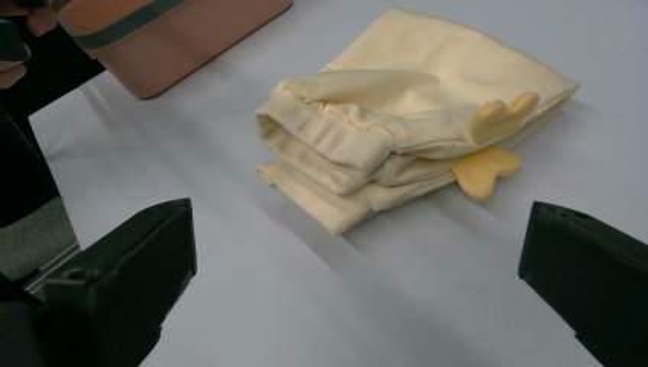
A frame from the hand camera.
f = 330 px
Depth-wise, the spot at pixel (115,165) or the spot at pixel (182,349): which comes first? Return JSON. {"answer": "spot at pixel (182,349)"}
Please estimate how far the spot at pixel (567,190) lies from the spot at pixel (433,152). In inches, please. Return JSON. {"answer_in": 3.7}
Say the depth of the spot at pixel (336,285). In inches, please. Return JSON. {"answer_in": 8.3}
Which one is deeper in the image, the spot at pixel (269,291) or the spot at pixel (511,289)? Return JSON. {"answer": "spot at pixel (269,291)"}
Along the viewing direction, how far away is the spot at pixel (567,190), in inches? Return JSON. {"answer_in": 8.2}
Say the depth of the spot at pixel (433,152). In inches, please. Return JSON. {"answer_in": 7.7}
What distance is there between the spot at pixel (115,165) and the spot at pixel (336,285), in inches? Return JSON. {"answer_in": 10.4}
In three-dimensional space, how far apart are the spot at pixel (269,291) and the spot at pixel (182,349), in inches? Return JSON. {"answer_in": 2.6}
